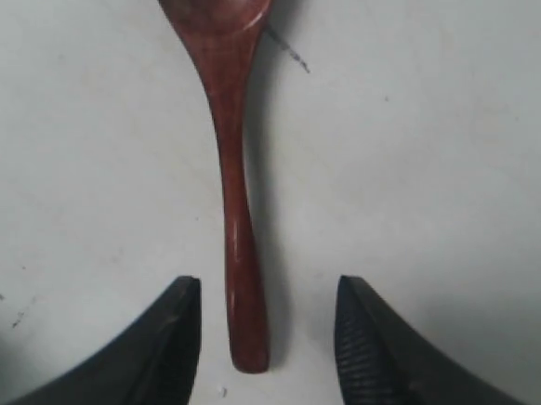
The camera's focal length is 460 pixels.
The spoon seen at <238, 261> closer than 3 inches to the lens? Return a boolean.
false
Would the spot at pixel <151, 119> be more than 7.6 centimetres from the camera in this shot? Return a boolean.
true
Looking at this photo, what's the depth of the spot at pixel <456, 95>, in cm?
15.2 centimetres
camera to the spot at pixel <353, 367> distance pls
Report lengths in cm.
10.2 centimetres
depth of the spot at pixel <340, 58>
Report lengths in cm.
14.6 centimetres
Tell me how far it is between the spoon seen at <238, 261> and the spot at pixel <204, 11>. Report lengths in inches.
3.2 inches
